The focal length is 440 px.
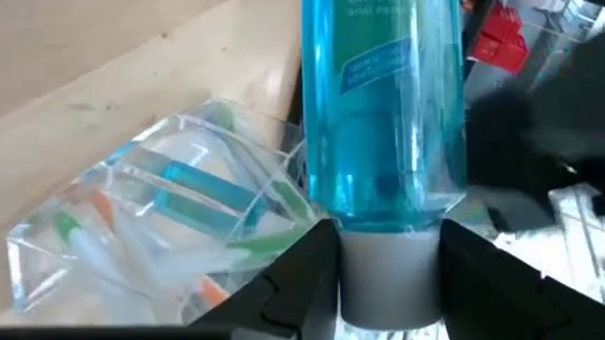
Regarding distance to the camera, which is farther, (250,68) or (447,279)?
(250,68)

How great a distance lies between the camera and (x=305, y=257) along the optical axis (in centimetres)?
8.2

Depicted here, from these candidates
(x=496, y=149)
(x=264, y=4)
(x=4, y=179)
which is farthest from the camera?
(x=264, y=4)

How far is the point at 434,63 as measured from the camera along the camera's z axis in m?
0.09

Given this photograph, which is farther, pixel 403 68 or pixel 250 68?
pixel 250 68

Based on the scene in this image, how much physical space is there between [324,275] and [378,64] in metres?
0.04

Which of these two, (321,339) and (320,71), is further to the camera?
(320,71)

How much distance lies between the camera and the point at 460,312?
83 mm

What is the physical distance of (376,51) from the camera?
0.297 ft

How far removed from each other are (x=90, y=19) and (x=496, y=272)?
0.595ft

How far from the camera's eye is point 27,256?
0.21m

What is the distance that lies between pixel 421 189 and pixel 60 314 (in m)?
0.23

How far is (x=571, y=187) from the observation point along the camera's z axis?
0.513 feet

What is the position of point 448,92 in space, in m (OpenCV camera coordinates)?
(0.032, -0.017, 0.095)

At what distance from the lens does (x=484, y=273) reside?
73 mm

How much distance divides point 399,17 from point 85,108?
164mm

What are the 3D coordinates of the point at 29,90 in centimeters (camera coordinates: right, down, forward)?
(-10.0, -2.9, 17.0)

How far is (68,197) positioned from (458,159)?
189mm

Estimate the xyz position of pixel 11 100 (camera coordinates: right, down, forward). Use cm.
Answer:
(-10.3, -2.5, 16.5)

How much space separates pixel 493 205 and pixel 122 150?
0.628 ft

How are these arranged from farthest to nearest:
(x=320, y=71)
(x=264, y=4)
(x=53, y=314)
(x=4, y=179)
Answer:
(x=264, y=4)
(x=53, y=314)
(x=4, y=179)
(x=320, y=71)

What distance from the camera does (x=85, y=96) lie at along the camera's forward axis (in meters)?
0.20

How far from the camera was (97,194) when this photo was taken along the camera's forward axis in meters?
0.24
